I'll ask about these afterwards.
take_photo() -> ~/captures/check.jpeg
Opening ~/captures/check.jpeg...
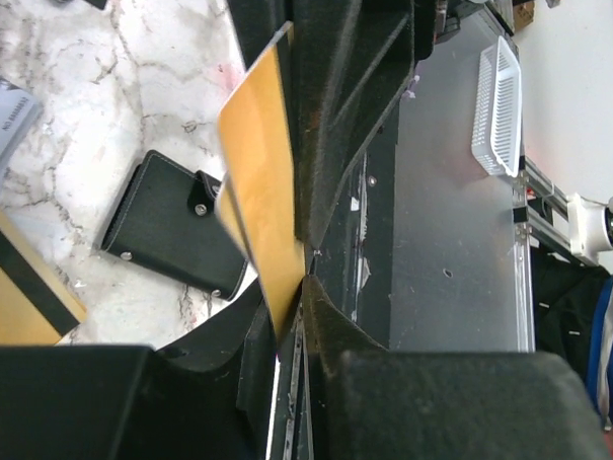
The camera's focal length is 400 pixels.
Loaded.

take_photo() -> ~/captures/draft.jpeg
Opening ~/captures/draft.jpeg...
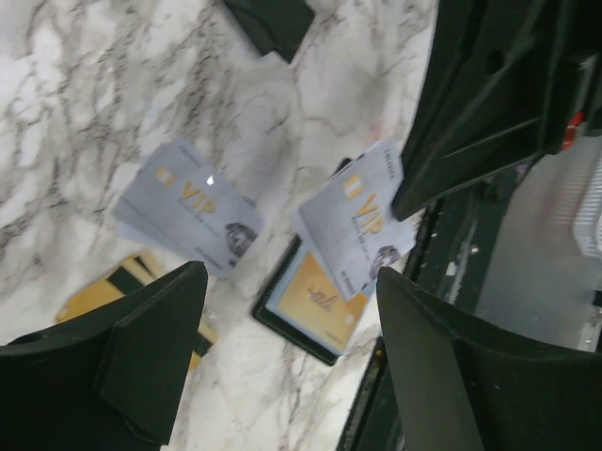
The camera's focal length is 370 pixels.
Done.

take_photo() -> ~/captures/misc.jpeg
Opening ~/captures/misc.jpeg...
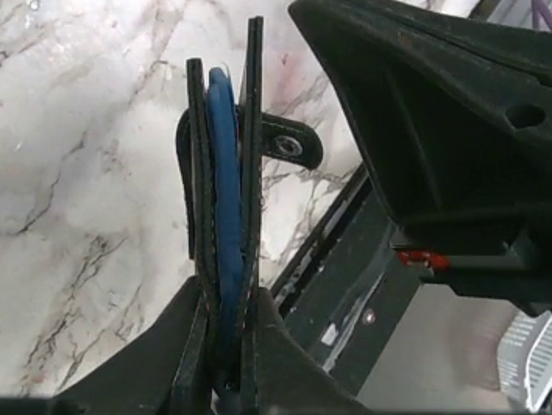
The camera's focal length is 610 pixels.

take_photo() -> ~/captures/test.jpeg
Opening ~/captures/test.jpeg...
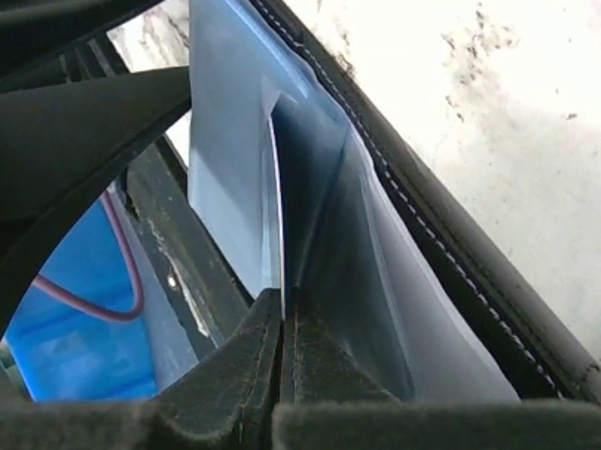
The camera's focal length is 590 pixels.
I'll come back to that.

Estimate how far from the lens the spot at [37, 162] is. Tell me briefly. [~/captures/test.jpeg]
Estimated at 7.1 inches.

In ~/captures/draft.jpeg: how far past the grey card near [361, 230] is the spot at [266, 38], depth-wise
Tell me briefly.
Something like 3.3 inches.

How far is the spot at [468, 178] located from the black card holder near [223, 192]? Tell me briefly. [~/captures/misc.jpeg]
Somewhere around 3.8 inches.

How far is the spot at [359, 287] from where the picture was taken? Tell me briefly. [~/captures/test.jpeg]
Looks like 5.3 inches.

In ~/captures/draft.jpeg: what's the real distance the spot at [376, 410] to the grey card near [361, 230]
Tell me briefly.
Roughly 10.7 inches in a straight line.

